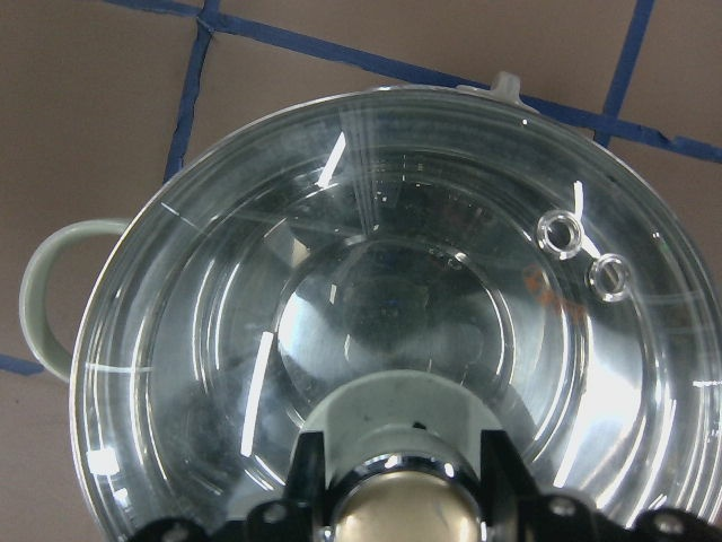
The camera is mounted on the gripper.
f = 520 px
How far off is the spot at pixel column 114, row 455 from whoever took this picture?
Somewhere near 19.1 centimeters.
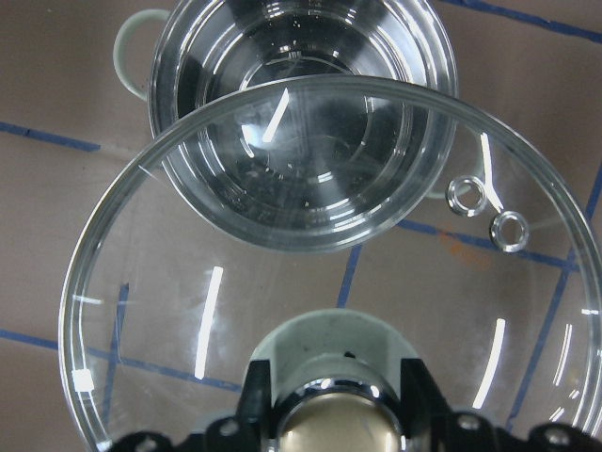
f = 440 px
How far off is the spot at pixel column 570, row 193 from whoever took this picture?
Somewhere near 18.6 centimeters.
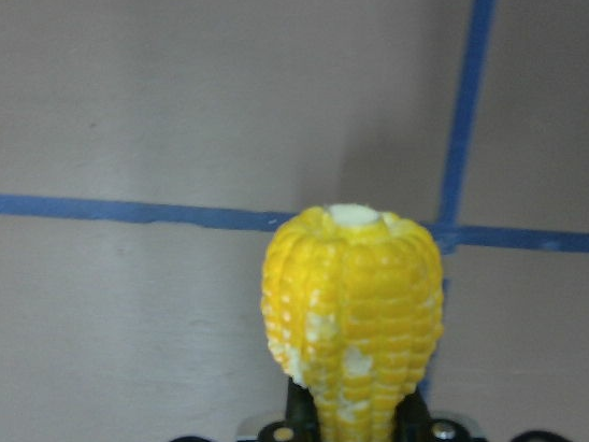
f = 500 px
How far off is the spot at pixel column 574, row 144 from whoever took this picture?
Somewhere near 22.7 centimeters.
